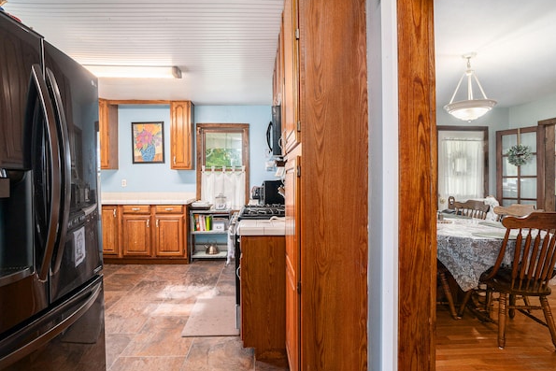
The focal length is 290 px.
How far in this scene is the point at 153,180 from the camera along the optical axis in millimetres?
4642

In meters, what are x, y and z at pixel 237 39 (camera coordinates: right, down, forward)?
(-0.35, -1.26, 2.55)

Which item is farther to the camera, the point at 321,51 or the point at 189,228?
the point at 189,228

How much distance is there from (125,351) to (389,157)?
2.16 m

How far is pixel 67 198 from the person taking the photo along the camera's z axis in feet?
3.37

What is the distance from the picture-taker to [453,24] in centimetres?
247

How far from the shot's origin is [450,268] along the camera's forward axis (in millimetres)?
2192

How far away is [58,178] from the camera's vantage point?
38.7 inches

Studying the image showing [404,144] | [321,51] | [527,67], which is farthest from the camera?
[527,67]

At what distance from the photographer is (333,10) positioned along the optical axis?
1.21 meters

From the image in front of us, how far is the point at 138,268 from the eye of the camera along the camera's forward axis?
3960 millimetres

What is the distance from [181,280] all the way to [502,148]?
18.8 ft

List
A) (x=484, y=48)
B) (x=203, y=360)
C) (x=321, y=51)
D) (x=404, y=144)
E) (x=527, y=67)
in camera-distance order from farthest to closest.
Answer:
1. (x=527, y=67)
2. (x=484, y=48)
3. (x=203, y=360)
4. (x=321, y=51)
5. (x=404, y=144)

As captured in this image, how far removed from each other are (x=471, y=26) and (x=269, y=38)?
1.74m

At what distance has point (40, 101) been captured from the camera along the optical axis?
0.96 metres

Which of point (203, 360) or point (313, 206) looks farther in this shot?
point (203, 360)

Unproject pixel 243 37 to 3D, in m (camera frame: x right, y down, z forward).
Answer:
(-0.29, -1.27, 2.52)

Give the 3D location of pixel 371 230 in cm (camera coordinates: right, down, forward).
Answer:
(39, 19, 120)

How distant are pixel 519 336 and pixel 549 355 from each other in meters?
0.22

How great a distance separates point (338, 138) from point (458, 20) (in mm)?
2069

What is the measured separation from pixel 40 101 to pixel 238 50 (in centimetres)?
210

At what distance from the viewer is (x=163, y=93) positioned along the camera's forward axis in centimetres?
410
